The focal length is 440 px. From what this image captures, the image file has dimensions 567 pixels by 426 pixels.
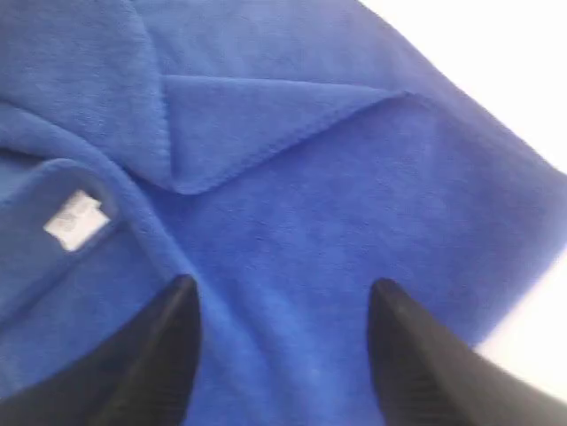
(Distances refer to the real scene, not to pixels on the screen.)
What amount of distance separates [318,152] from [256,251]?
2.07 inches

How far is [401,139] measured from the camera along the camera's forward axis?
193mm

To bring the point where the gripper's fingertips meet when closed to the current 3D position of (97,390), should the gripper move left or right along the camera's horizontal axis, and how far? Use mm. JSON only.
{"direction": "left", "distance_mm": 27}

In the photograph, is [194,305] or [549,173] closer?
[194,305]

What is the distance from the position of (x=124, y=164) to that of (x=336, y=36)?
0.116m

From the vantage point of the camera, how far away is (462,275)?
0.183m

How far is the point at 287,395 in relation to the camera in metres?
0.181

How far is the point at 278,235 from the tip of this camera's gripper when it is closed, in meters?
0.076

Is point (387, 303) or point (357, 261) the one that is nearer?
point (387, 303)

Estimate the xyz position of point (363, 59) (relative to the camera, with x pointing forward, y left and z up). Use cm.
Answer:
(20.5, -3.8, 6.3)

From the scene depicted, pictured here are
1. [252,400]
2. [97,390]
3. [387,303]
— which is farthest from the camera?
[252,400]

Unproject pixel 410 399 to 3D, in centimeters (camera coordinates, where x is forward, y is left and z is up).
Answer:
(8.6, -2.5, -4.0)

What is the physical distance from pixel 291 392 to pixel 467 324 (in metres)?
0.078

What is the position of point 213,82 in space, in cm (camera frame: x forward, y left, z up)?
(20.2, 3.2, 5.1)

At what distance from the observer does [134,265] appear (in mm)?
201

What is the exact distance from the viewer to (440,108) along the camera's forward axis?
0.195 metres

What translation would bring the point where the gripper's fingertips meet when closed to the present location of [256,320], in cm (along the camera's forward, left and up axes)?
(6.7, 1.1, -2.3)

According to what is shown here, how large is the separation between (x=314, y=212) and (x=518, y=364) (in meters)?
0.108

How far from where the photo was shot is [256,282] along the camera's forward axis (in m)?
0.192

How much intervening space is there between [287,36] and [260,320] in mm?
132

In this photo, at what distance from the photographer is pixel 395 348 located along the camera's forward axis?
0.312ft

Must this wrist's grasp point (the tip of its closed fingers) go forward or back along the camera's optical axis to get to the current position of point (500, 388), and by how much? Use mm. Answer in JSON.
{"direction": "back", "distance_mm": 51}

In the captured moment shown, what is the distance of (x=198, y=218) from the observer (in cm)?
20.0

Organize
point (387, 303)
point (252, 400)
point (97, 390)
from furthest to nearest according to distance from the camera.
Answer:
point (252, 400) → point (387, 303) → point (97, 390)

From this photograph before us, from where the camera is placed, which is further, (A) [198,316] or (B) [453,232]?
(B) [453,232]

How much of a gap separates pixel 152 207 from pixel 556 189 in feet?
0.570

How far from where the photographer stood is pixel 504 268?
182 millimetres
